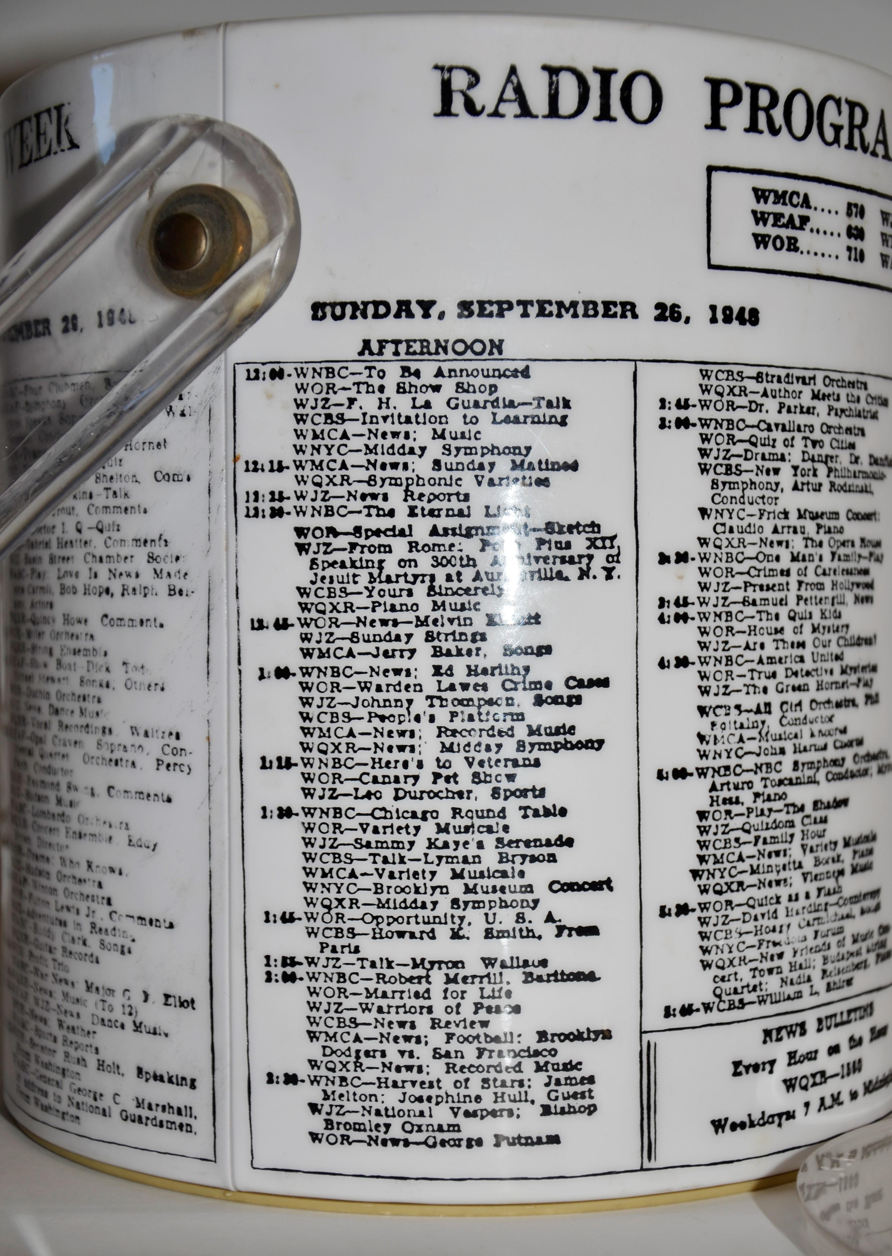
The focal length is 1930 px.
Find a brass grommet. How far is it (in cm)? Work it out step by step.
Location: (199, 239)
Edges: (174, 292), (222, 187)
Apparent size = √((222 − 174)² + (292 − 187)²) = 115 px
Physical size ≈ 1.8 cm
Distance from the camera = focal length × physical size / apparent size = 1930 × 1.8 / 115 = 30.2 cm
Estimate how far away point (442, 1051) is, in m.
0.302
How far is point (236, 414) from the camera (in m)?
0.304
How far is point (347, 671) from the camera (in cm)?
30.2
